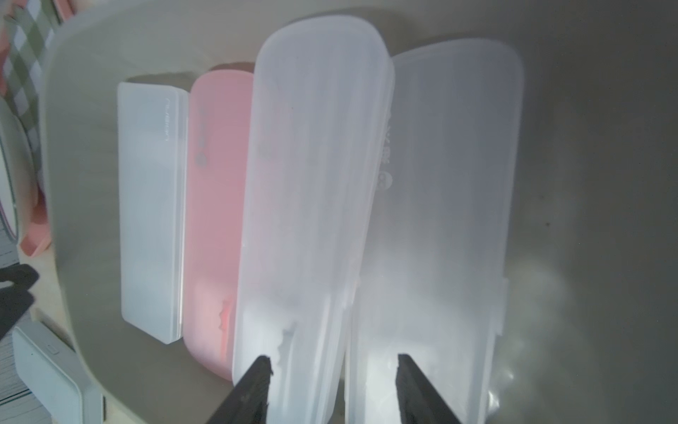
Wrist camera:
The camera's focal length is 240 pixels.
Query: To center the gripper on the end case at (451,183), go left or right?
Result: right
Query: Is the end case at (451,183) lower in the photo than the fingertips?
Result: no
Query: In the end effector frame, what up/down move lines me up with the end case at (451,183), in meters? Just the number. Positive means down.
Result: -0.05
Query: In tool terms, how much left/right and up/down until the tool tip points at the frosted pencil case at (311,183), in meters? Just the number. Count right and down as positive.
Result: (-0.01, -0.05)
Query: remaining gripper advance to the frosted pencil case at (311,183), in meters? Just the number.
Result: 0.07
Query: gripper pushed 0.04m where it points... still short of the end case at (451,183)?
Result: yes
